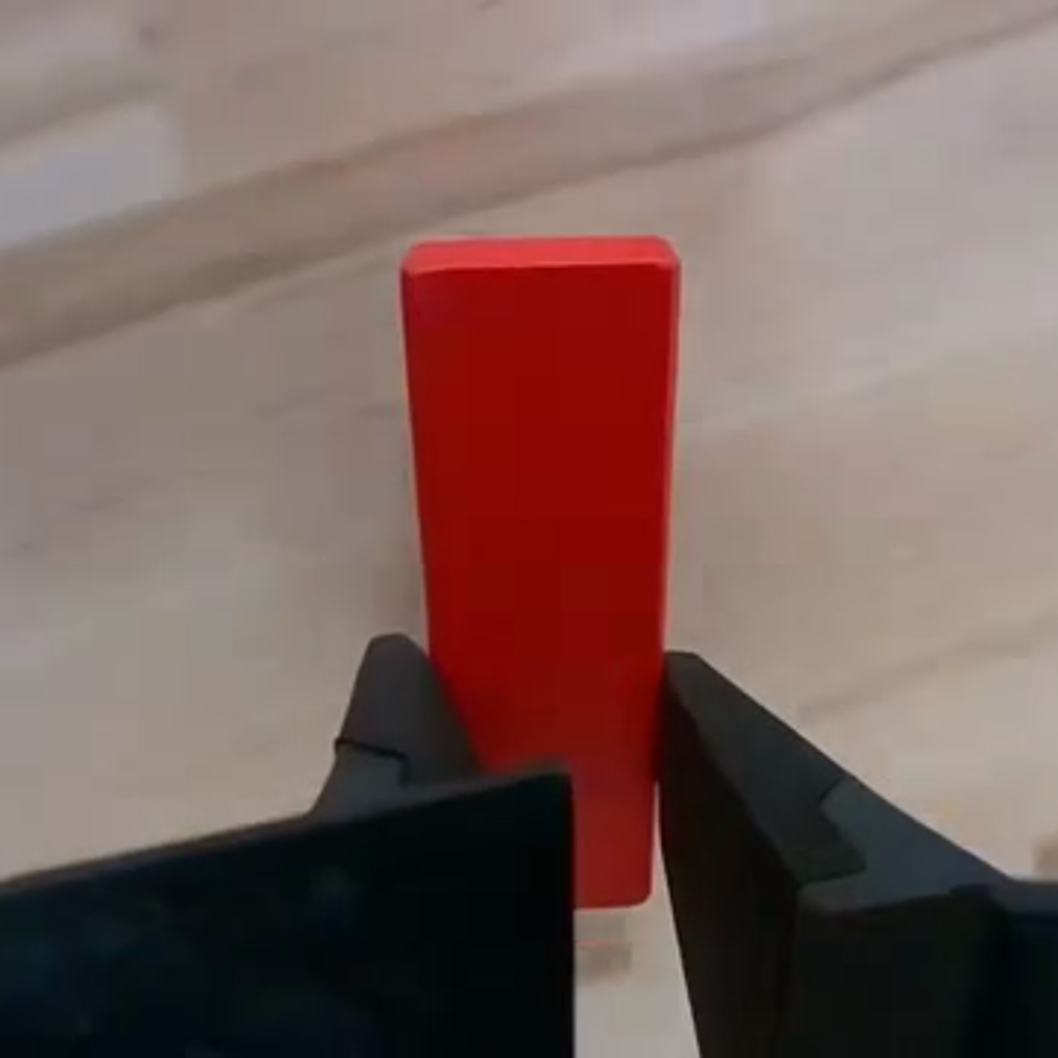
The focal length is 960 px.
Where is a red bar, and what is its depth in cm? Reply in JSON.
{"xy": [545, 312], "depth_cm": 8.3}
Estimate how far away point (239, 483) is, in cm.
11.5
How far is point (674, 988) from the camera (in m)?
0.16
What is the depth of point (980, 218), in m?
0.12
